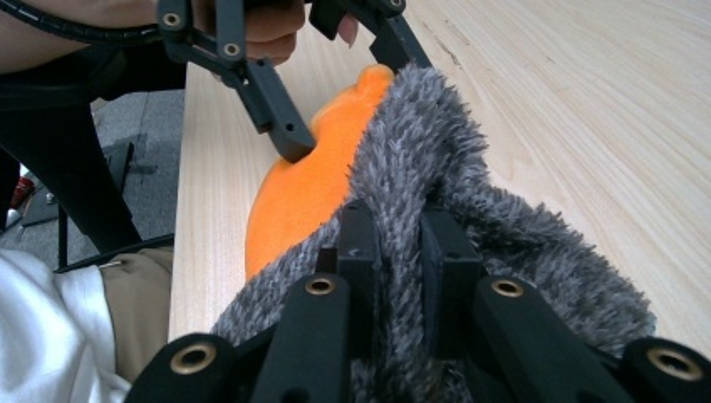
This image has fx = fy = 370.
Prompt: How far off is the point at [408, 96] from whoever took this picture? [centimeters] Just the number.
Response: 9.1

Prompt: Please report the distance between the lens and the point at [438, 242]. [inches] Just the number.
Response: 2.9

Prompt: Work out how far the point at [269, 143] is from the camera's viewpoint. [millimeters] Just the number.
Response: 302

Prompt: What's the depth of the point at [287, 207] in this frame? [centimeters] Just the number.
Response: 12.1

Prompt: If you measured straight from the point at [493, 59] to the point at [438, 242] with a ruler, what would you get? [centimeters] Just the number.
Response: 33.1

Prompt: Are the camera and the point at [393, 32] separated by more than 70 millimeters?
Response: Yes.

